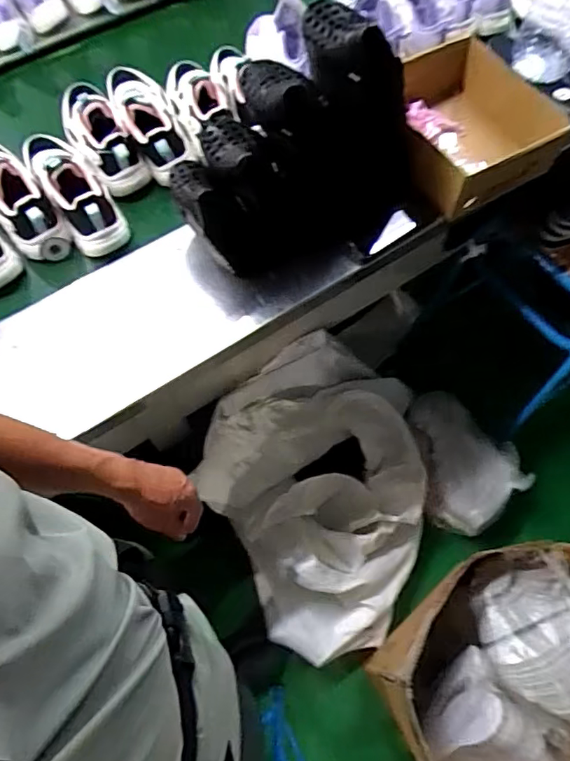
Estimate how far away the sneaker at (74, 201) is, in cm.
88.8
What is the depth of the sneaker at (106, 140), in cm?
94.4
